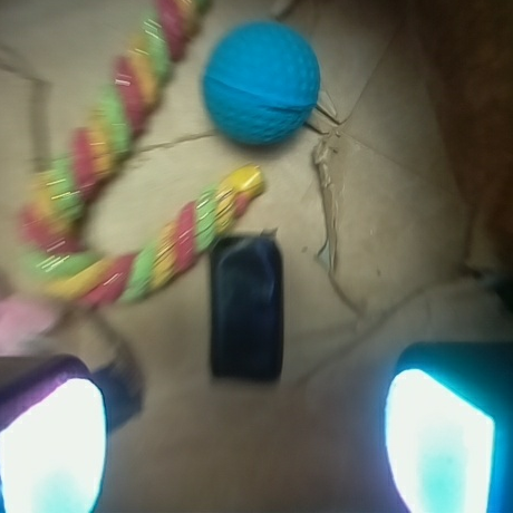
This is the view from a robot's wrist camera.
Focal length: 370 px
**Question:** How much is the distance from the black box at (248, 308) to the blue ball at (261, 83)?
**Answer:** 2.8 inches

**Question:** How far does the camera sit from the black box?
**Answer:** 4.5 inches

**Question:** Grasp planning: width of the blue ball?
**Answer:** 1.5 inches

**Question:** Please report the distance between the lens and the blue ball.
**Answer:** 4.4 inches

